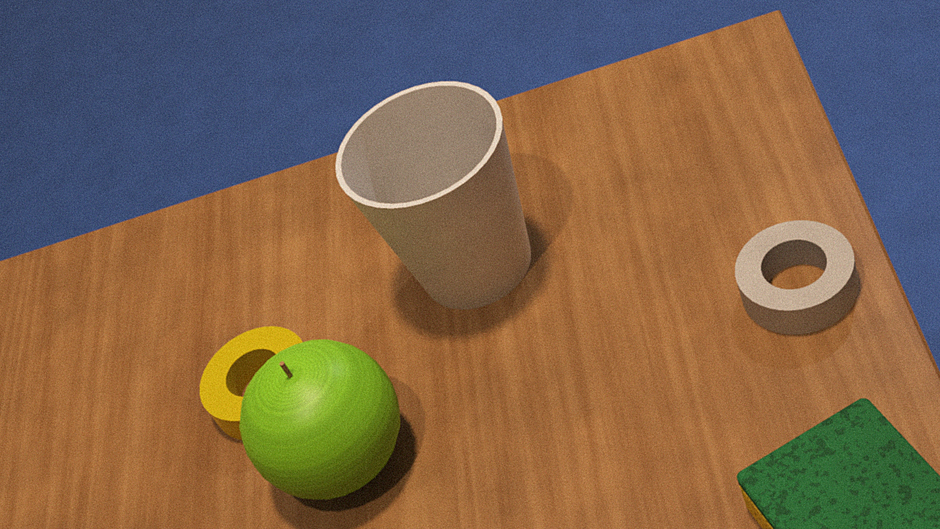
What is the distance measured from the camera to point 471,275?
0.714 m

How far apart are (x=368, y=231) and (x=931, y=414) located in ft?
1.134

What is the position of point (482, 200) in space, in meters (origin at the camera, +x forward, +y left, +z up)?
(0.678, -0.006, 0.032)

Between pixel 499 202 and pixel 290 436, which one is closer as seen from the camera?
pixel 290 436

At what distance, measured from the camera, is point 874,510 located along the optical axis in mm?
557

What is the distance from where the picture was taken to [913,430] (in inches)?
23.84

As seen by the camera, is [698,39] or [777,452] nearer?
[777,452]

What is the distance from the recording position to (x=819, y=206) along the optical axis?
0.708 metres

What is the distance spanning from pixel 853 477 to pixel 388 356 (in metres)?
0.268

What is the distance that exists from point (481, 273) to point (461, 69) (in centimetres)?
166.0

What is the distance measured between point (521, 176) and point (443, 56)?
1615 millimetres

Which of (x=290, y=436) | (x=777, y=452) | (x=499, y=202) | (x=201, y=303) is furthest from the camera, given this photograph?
(x=201, y=303)

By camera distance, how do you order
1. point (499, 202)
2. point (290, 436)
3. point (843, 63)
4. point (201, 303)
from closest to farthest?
point (290, 436)
point (499, 202)
point (201, 303)
point (843, 63)

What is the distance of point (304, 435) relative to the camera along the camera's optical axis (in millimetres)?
634

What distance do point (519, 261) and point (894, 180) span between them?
1.271 metres

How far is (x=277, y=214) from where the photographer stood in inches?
33.27

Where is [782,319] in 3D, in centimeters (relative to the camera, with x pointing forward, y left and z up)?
(65.4, -15.1, -2.6)

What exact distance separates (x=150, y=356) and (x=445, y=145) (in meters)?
0.218

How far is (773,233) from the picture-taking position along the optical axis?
0.681 m

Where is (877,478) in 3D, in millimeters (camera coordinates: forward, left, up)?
(566, -171, -90)

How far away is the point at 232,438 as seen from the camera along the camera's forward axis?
2.407 ft

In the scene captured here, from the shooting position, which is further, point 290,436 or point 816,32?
point 816,32

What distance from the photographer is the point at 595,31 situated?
2.290 meters
